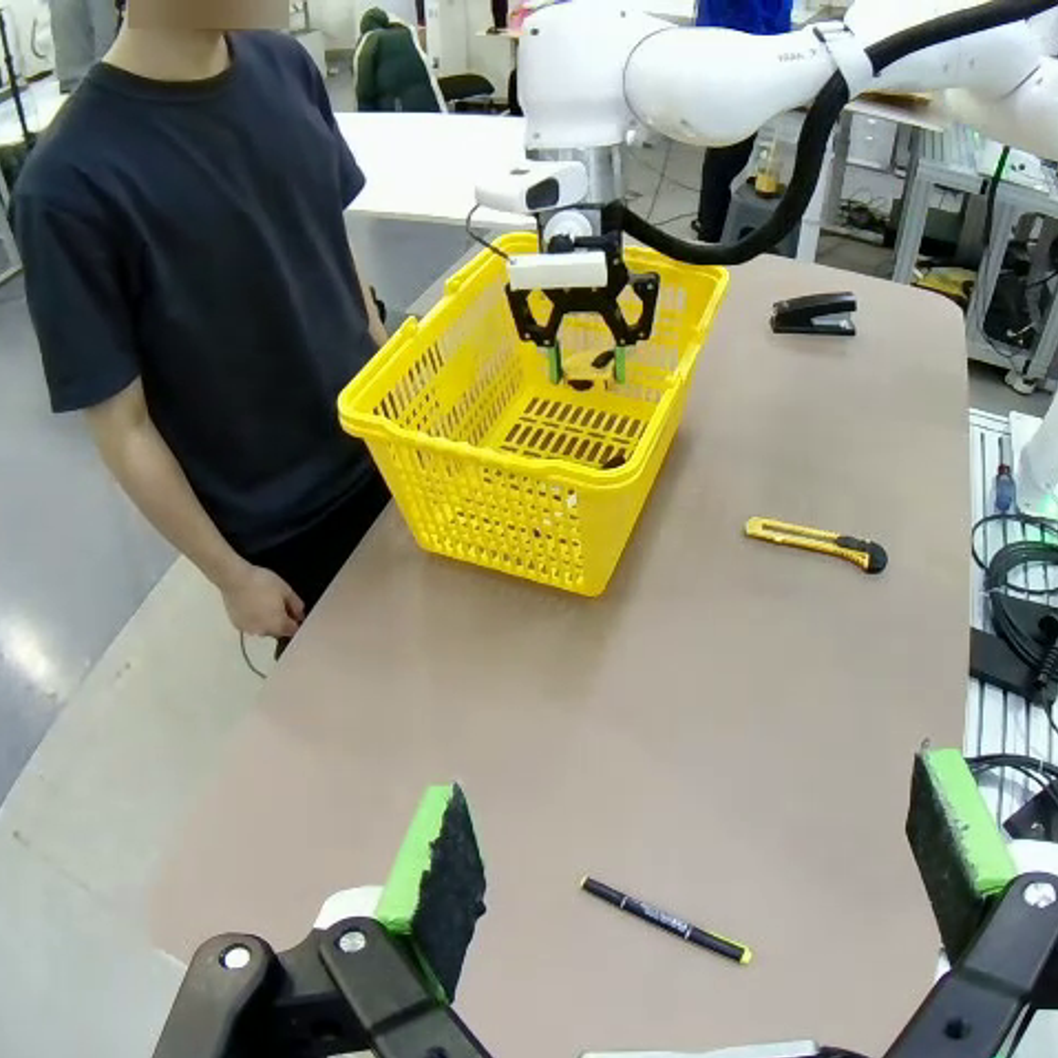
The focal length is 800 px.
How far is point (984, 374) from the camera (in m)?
2.49
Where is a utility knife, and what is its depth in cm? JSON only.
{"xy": [816, 542], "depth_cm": 77.9}
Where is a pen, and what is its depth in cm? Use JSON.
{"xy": [665, 919], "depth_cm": 52.6}
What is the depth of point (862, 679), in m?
0.68
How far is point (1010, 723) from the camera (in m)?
0.81
